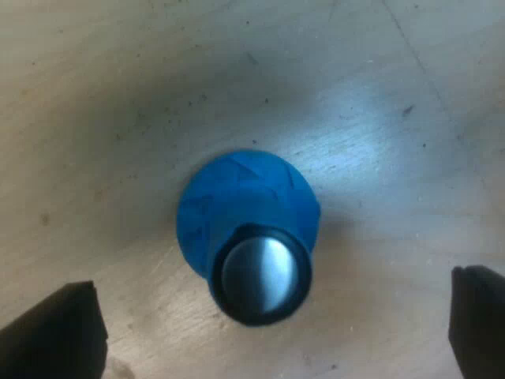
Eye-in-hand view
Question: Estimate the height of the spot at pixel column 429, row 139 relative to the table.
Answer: ~0.0 inches

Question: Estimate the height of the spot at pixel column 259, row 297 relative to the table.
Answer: ~2.8 inches

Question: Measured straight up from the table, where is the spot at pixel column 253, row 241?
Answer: ~2.8 inches

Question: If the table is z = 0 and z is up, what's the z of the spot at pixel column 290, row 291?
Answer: ~2.8 inches

